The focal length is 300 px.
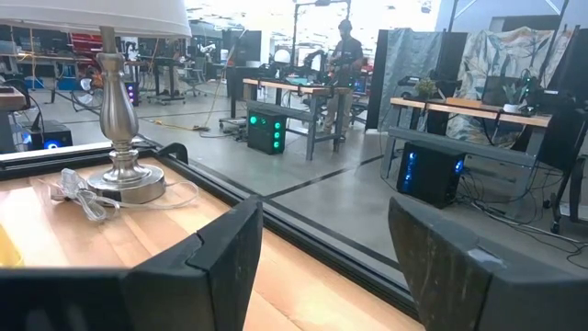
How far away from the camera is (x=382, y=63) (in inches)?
156.09

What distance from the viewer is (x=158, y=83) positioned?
5.153 meters

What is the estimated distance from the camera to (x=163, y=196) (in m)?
0.552

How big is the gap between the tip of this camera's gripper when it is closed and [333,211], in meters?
2.383

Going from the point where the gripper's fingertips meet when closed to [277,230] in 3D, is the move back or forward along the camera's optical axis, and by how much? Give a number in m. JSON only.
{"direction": "forward", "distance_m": 0.344}

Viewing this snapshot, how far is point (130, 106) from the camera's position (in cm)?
51.9

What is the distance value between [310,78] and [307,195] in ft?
5.484

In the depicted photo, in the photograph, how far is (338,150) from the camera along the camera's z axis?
13.891ft

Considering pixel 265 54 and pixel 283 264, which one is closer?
pixel 283 264

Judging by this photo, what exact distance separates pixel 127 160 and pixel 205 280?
1.827ft

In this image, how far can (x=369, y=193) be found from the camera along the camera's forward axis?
283.8cm

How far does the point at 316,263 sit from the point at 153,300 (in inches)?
14.34

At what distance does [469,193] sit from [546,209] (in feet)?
2.052

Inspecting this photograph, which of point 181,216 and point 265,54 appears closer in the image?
point 181,216

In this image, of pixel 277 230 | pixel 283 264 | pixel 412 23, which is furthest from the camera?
pixel 412 23

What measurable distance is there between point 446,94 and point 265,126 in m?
2.103

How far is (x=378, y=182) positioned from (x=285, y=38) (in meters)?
2.786

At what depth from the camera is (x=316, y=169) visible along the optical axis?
341.1cm

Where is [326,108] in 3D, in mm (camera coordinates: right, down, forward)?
(446, -838, 4251)

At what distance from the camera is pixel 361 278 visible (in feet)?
1.172

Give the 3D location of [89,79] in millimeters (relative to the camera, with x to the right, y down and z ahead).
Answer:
(-3298, -1395, 4711)

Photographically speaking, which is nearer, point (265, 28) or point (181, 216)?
point (181, 216)

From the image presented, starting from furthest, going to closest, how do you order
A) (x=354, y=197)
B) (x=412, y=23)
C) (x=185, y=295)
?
1. (x=412, y=23)
2. (x=354, y=197)
3. (x=185, y=295)

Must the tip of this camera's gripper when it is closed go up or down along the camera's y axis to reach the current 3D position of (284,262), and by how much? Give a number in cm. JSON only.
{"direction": "down", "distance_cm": 10.6}

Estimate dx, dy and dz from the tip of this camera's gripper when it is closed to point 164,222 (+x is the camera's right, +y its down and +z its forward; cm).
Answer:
(-21.4, 6.9, 35.2)

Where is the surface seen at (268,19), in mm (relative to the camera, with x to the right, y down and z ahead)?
(-417, -2292, 4619)

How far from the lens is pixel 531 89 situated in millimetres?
2018
